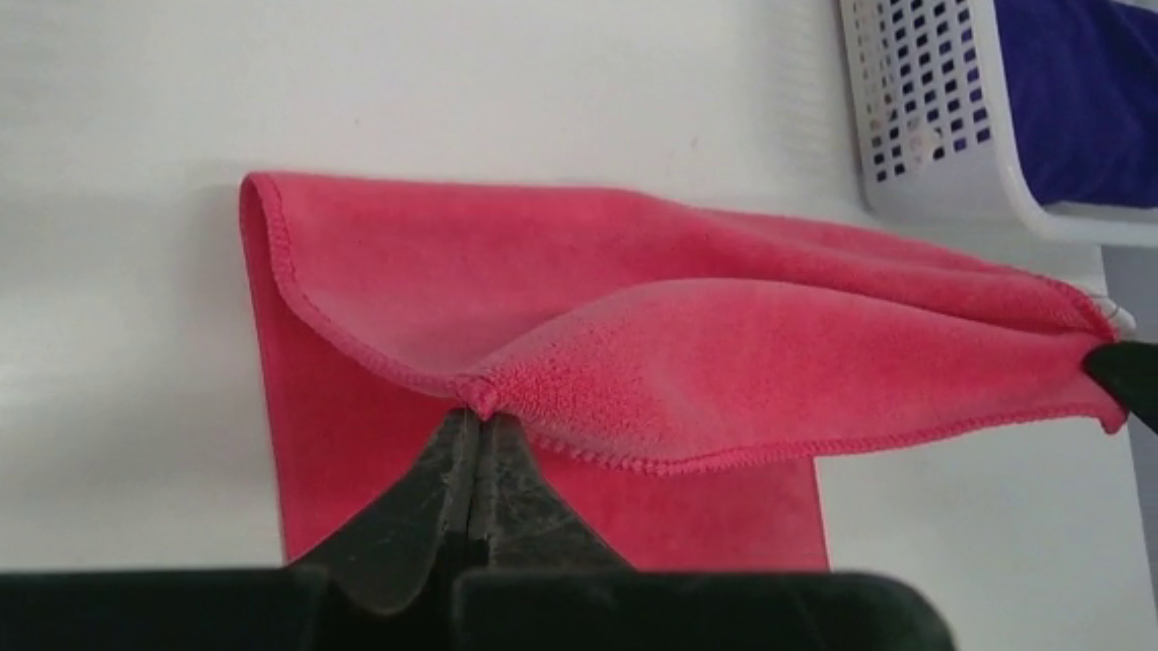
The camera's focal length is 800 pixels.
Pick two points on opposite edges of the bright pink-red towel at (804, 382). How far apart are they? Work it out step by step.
Real size ≈ 29.7 cm
Edges: (263, 364), (1102, 392)
Size in pixels = √((1102 - 263)² + (392 - 364)²) = 839 px
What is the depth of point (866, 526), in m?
0.443
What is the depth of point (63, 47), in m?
0.260
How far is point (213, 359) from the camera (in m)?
0.273
